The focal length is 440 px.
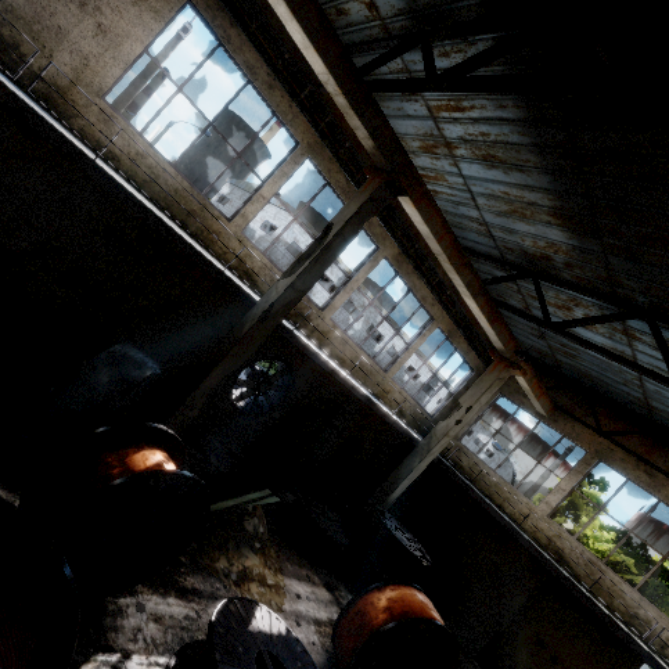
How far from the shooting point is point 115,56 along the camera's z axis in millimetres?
8122

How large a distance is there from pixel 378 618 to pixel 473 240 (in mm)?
10090

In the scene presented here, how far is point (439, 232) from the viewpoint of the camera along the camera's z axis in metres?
10.3

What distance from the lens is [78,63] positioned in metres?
7.86

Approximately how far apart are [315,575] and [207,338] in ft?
21.4

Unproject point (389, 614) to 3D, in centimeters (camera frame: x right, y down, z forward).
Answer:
(92, 481, 788)

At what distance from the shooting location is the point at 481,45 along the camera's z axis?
727 cm

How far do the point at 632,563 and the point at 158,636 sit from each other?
26.8m

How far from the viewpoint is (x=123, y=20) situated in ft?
26.1

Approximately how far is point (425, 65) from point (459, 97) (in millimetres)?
1907

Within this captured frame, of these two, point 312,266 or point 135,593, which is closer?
point 135,593

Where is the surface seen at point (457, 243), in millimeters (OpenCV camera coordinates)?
(2882, -2193, 10779)

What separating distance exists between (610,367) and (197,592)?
43.4 ft

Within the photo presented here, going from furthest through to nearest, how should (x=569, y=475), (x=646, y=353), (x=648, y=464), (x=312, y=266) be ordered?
(x=569, y=475) > (x=648, y=464) > (x=646, y=353) > (x=312, y=266)

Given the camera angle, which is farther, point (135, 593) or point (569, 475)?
point (569, 475)

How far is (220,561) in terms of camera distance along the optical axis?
8.22 m

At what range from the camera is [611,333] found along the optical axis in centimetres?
1245

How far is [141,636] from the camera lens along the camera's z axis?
18.3 feet

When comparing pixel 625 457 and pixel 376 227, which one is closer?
pixel 376 227

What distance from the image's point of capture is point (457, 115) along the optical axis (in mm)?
9131

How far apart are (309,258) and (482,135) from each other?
14.0 ft

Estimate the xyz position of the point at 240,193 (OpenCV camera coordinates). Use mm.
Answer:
(-10232, -15247, 46531)

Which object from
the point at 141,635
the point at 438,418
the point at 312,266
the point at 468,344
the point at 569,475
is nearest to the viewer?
the point at 141,635
